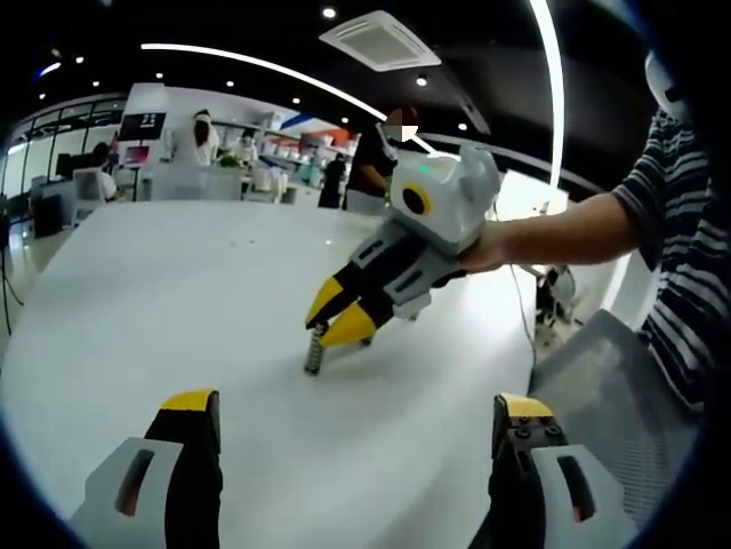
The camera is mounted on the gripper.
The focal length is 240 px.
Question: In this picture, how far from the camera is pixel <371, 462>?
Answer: 0.147m

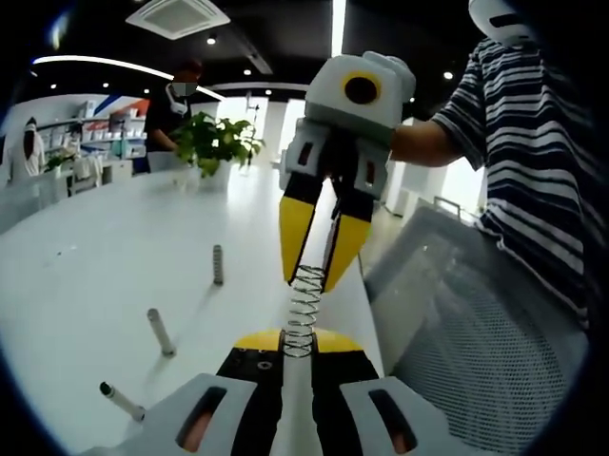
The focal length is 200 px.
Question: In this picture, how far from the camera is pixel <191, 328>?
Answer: 0.183m

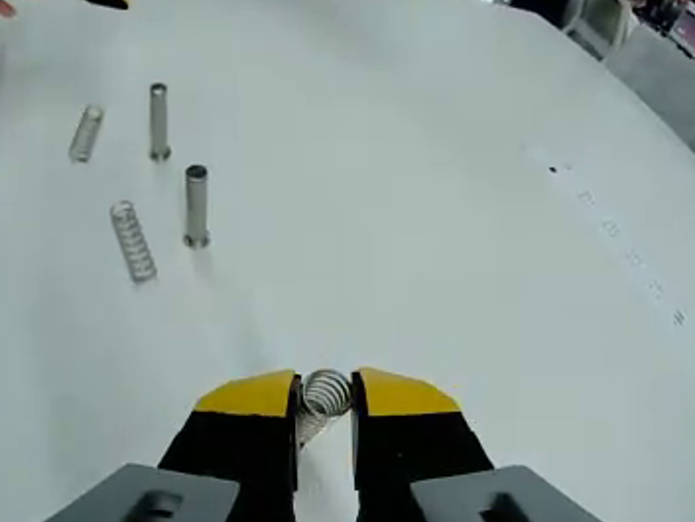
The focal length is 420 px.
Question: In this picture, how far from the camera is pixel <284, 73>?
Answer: 0.373m

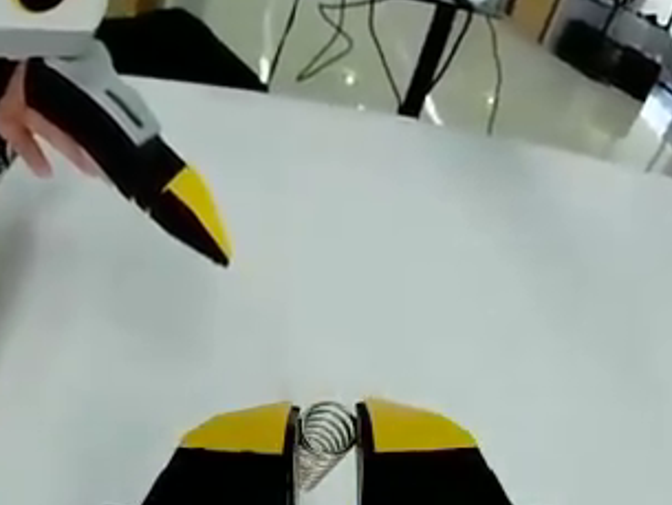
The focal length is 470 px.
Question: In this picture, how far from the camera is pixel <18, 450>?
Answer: 0.172m

